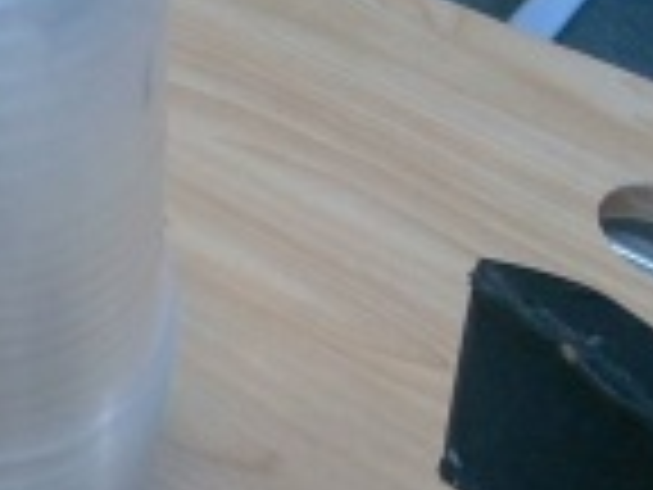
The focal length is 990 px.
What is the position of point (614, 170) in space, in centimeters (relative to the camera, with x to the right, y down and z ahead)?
(10.0, -2.7, 39.6)

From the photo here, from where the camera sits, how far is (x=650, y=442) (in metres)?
0.08

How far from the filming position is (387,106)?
0.40 m

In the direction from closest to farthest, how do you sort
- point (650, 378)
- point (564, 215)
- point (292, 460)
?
point (650, 378), point (292, 460), point (564, 215)

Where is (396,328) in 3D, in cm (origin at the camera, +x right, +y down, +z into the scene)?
(2.0, 2.6, 31.8)

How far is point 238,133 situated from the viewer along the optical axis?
1.200ft

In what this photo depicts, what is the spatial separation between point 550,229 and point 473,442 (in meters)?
0.27

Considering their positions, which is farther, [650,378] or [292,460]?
[292,460]

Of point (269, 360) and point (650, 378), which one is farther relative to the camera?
point (269, 360)

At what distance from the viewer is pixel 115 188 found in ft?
0.44

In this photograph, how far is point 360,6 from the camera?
1.442 feet

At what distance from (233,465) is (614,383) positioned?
0.20 meters

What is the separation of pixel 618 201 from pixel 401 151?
0.266ft

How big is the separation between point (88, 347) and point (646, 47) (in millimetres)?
1585

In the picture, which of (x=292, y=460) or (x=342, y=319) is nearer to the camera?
(x=292, y=460)

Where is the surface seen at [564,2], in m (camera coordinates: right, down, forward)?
(0.341, -0.363, 1.629)

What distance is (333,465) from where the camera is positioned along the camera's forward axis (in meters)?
0.28

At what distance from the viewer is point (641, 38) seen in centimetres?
164.1

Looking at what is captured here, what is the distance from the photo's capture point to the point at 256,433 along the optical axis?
0.912ft

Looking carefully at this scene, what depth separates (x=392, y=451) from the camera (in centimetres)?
28.6

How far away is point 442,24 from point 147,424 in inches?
12.09

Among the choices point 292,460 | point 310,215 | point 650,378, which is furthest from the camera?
point 310,215

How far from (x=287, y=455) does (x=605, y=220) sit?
0.570 feet
